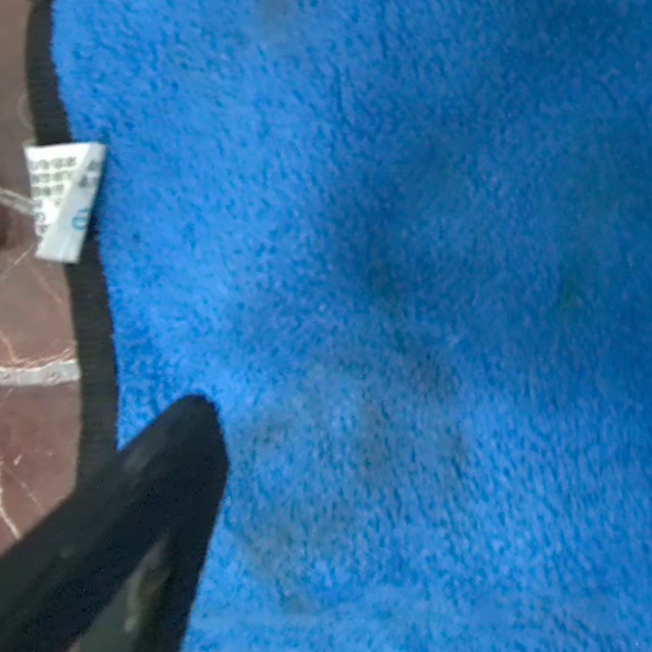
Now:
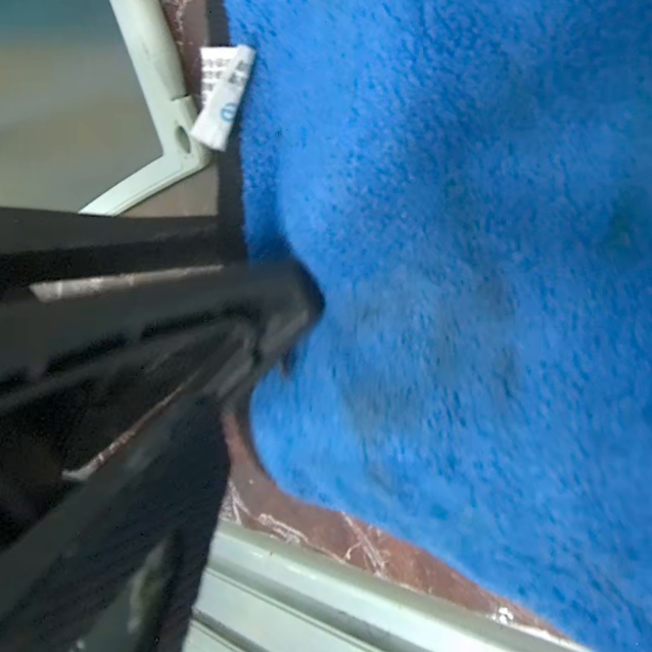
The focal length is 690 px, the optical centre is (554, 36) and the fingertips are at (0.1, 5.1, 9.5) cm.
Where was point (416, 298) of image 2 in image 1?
[335, 400]
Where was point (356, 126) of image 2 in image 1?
[266, 218]
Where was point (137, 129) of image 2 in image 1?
out of view
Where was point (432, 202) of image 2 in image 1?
[354, 294]
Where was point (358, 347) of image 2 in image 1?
[257, 477]
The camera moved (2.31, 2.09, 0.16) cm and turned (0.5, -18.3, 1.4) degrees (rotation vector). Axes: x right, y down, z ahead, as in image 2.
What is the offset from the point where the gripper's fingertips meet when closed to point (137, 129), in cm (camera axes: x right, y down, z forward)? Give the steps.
Match in image 1: out of view, so can't triangulate
Depth by eye: about 22.3 cm
Right of the camera: about -13.5 cm
Down from the camera: about 2.8 cm
Offset = (right, down, depth) - fingertips = (-13.5, 2.8, 22.3) - (0.1, 5.1, 9.5) = (-13.6, -2.3, 12.8) cm
Between the fingers? no
